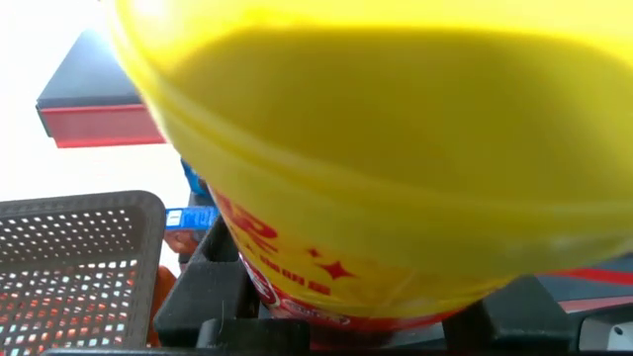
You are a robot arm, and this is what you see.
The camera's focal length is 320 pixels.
camera distance: the spot at [143, 322] less than the spot at [24, 318]?

Yes

How long would a straight line from the spot at [59, 124] to the spot at [143, 322] be, in inches?

8.0

Can you tell if the spot at [109, 222] is more than 8.7 inches away from the camera?

Yes

What distance separates the spot at [124, 260] from the camera, in inches?

12.7

How far away does the spot at [27, 214] sit from the point where this was shot, in inches?

10.9

Give me the range from the camera to the spot at [59, 124]. Measure in inches.

11.7

Along the viewing direction, how far away is the spot at [77, 235], in inches?

11.9

